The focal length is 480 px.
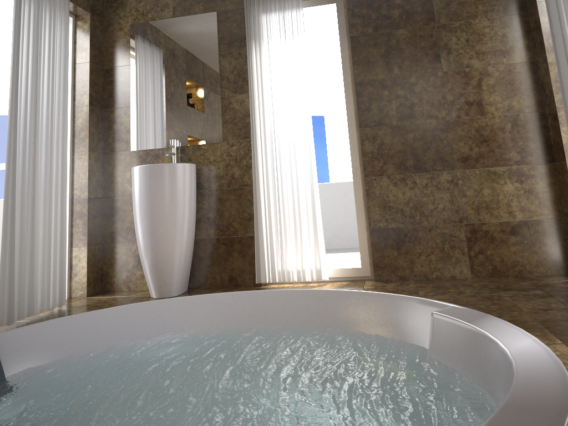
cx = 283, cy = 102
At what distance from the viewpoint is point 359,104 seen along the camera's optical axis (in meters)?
3.55

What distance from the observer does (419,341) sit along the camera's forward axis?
1.65 m

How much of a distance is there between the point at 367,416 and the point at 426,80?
2651mm

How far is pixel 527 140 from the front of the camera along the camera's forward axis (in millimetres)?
3272

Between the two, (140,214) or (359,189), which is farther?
(359,189)

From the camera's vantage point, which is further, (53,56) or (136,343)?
(53,56)

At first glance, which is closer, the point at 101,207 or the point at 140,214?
the point at 140,214

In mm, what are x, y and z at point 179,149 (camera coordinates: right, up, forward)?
(-822, -368, 3769)

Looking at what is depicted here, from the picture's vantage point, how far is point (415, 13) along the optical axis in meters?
3.59

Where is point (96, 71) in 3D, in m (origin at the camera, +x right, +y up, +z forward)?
(-1.54, 0.26, 3.92)

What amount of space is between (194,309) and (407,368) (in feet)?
3.28

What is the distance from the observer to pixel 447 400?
1.20 meters

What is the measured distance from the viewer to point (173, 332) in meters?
1.99

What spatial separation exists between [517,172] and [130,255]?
2.88m

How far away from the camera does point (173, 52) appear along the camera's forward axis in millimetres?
3927

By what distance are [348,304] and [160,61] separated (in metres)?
2.63

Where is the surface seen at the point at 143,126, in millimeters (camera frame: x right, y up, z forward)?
(-1132, -189, 3860)

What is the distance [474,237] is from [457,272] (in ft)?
0.84

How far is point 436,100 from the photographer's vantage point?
344 cm

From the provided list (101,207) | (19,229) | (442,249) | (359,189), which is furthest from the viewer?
(101,207)

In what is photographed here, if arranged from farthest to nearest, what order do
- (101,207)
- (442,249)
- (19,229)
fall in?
(101,207) → (442,249) → (19,229)

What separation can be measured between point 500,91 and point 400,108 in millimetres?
693

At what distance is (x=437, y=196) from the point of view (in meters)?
3.32
